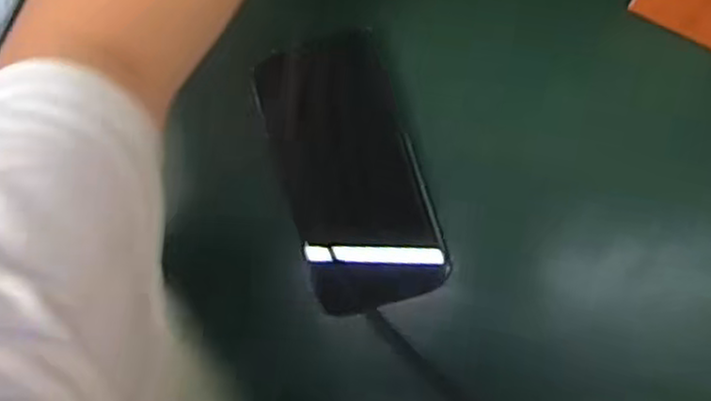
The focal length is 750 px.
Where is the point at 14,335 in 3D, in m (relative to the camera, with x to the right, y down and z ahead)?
(-0.111, 0.044, 0.245)

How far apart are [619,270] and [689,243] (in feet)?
0.133

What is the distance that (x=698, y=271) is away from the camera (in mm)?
414

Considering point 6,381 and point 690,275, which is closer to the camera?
point 6,381

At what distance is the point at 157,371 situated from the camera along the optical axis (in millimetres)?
321

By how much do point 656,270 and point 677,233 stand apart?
23 millimetres

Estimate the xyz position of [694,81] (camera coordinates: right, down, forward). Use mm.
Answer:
(190, -67, 420)

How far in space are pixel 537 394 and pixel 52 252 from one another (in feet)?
0.904

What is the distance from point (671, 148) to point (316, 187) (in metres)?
0.201

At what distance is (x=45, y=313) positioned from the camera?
10.06 inches

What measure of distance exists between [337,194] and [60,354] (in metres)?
0.204

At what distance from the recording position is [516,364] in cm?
42.4

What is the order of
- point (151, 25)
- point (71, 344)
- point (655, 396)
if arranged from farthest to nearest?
1. point (655, 396)
2. point (151, 25)
3. point (71, 344)

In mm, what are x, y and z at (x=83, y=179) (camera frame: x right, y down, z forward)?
(-108, -8, 296)

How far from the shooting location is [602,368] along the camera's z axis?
0.418 m

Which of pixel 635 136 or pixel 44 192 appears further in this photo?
pixel 635 136

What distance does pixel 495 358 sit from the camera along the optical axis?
426 millimetres

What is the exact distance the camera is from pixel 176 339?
0.442 m

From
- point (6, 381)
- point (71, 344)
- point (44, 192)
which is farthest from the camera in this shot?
point (44, 192)

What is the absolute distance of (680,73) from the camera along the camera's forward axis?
0.421 m

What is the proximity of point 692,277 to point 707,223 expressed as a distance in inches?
1.21

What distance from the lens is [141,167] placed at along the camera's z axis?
331mm

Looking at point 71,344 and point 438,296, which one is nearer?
point 71,344
